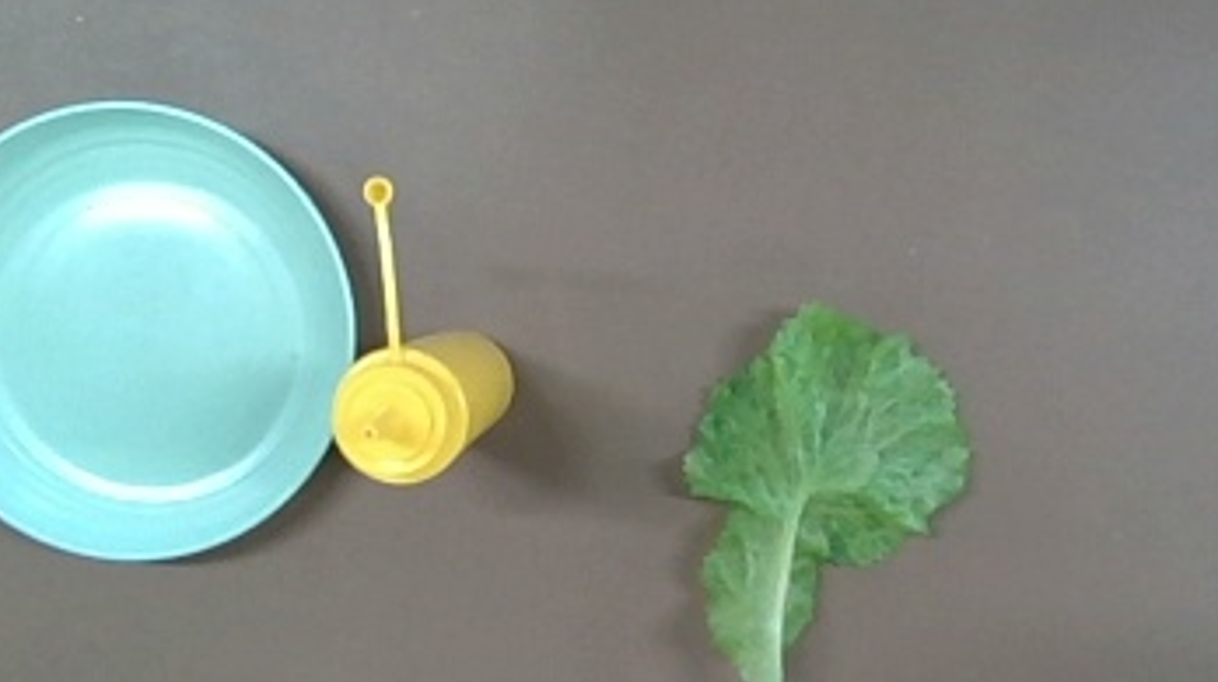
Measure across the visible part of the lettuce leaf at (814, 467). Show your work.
Physical span: about 13.9 cm
Edges: (708, 589), (915, 353)
Span in pixels = sqrt((915 - 708)^2 + (589 - 353)^2) = 314 px
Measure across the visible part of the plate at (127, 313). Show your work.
Physical span: about 19.6 cm
Edges: (63, 546), (183, 115)
Span in pixels = sqrt((183 - 63)^2 + (546 - 115)^2) = 447 px
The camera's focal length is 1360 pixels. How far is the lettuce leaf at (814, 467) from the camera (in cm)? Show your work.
Distance from the camera = focal length * physical span / span in pixels = 1360 * 13.9 / 314 = 60.2 cm
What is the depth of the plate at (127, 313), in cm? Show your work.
Distance from the camera = focal length * physical span / span in pixels = 1360 * 19.6 / 447 = 59.6 cm
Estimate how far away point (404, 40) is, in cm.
59.2
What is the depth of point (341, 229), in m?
0.600
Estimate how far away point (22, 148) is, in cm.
57.7
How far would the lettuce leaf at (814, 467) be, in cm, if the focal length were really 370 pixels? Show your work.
Distance from the camera = focal length * physical span / span in pixels = 370 * 13.9 / 314 = 16.4 cm
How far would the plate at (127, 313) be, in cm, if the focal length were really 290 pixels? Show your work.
Distance from the camera = focal length * physical span / span in pixels = 290 * 19.6 / 447 = 12.7 cm
